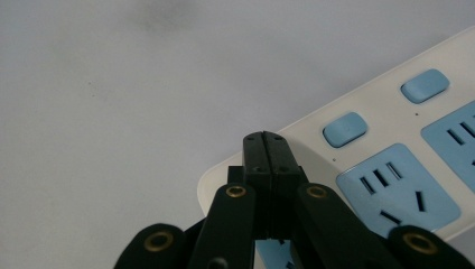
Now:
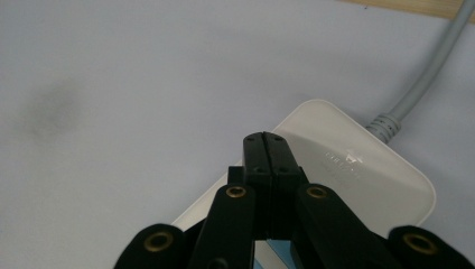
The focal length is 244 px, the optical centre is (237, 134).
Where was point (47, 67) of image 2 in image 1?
out of view
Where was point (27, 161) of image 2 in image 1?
[138, 48]
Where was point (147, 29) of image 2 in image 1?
out of view
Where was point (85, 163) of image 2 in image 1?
[199, 58]
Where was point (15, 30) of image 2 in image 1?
out of view
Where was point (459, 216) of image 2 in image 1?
out of view
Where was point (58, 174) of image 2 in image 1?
[170, 64]
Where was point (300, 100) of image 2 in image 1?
[441, 40]
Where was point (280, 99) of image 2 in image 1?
[418, 36]
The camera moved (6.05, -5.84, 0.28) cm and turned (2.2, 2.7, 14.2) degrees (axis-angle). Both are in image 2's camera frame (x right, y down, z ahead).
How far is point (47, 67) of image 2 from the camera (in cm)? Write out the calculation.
In image 1: out of view, so can't triangulate
Estimated depth ≈ 21.5 cm
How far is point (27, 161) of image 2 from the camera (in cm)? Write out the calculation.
In image 1: (138, 48)
Lens distortion: small
Corrected for the turn = (138, 48) rotated by (-2.2, -2.7, -14.2) degrees = (108, 85)
Disparity in x = 108 - 27 = 81 px
Pixels from centre = 108 - 237 = -129 px
Depth = (focal length × move right - pixels from centre × move ahead) / disparity = (244 × 6.05 - (-129) × 0.28) / 81 = (1476.2 - (-36.12)) / 81 = 1512.32 / 81 = 18.7 cm
